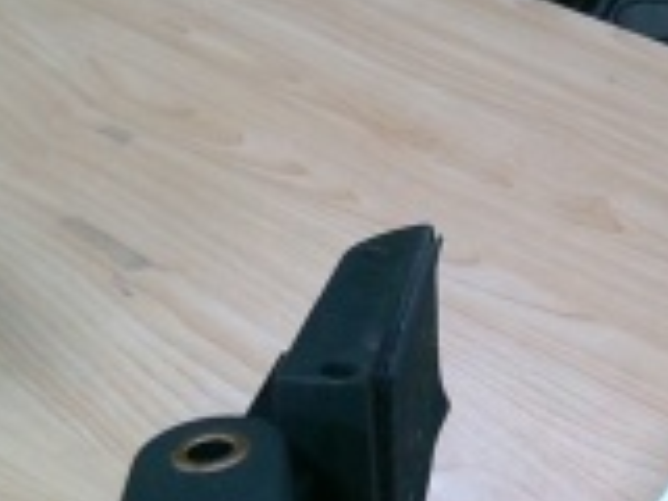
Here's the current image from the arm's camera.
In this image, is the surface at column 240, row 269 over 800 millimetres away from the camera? No.
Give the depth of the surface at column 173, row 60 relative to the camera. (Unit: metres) Approx. 0.600 metres.
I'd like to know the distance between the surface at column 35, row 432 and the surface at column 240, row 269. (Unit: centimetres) Approx. 11.4 centimetres.
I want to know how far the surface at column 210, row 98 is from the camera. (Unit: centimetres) Approx. 56.7 centimetres.
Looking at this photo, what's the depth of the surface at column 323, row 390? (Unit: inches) Approx. 2.9 inches.
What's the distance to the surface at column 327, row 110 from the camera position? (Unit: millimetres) Approx. 546 millimetres.
